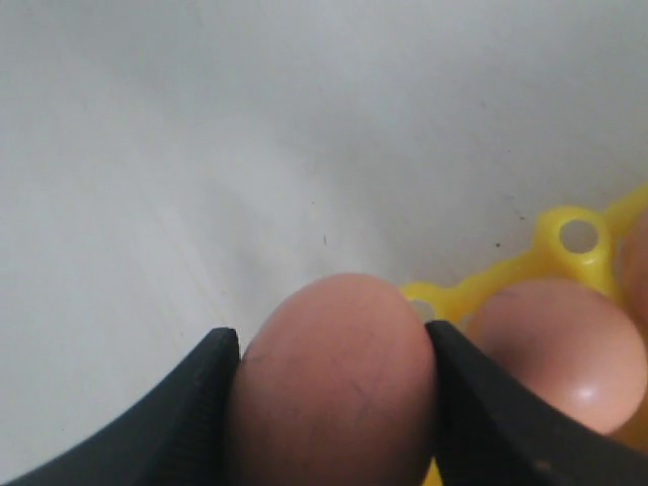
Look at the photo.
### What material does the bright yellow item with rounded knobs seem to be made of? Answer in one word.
Plastic

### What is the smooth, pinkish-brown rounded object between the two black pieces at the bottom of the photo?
It is a brown egg.

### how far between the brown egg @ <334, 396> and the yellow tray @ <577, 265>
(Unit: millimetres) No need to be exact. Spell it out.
seventy-nine millimetres

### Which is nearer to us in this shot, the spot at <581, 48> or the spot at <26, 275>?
the spot at <581, 48>

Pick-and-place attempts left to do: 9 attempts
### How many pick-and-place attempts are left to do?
9 attempts

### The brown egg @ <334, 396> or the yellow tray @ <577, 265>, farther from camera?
the yellow tray

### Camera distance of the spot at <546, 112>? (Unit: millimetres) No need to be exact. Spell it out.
one hundred eighty-nine millimetres

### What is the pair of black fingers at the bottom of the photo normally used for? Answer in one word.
Gripping

